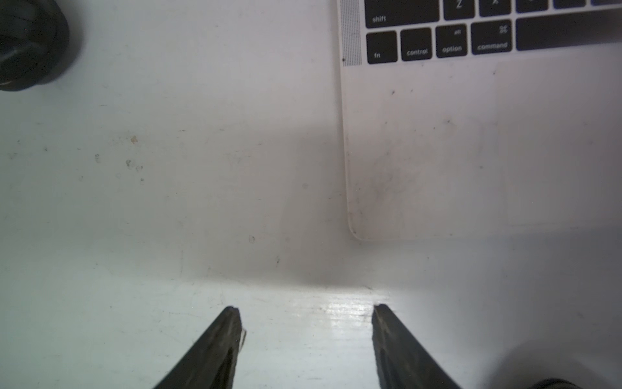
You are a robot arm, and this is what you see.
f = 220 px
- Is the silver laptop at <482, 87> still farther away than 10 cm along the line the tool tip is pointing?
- No.
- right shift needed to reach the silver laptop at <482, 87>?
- Yes.
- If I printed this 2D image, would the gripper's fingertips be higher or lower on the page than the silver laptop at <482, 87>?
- In the 2D image, the gripper's fingertips appear lower than the silver laptop at <482, 87>.
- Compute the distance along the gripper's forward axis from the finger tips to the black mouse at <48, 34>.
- Around 8.4 cm to go.
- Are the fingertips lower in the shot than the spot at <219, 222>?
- Yes.
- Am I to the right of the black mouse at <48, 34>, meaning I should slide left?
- Yes.
